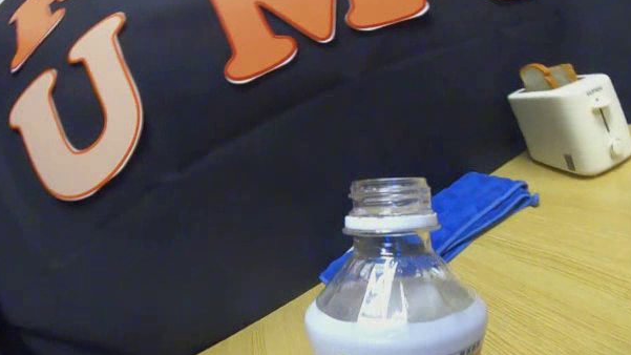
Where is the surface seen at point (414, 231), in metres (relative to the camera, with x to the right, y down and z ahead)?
(0.031, 0.019, 0.101)

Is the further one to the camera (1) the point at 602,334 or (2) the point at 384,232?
(1) the point at 602,334

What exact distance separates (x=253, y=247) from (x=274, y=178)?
130 millimetres

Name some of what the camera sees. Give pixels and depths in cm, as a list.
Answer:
- wooden table (613, 256): 20.6 cm
- bottle (395, 351): 7.8 cm

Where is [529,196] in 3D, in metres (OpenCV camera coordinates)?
(0.303, 0.024, 0.408)

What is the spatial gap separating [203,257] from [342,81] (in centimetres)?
38.5

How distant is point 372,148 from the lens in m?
0.539

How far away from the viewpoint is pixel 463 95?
54.8cm

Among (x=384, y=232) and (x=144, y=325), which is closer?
(x=384, y=232)

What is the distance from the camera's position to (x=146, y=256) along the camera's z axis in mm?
498

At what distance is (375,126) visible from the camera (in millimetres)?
534

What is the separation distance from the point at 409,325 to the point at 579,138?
1.532 ft

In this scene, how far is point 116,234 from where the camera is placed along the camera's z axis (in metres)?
0.487

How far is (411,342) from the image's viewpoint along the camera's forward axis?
7.7cm

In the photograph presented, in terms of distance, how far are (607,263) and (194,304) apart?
0.591 metres

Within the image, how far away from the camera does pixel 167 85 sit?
47.1 cm

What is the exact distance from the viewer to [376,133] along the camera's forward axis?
0.536 meters
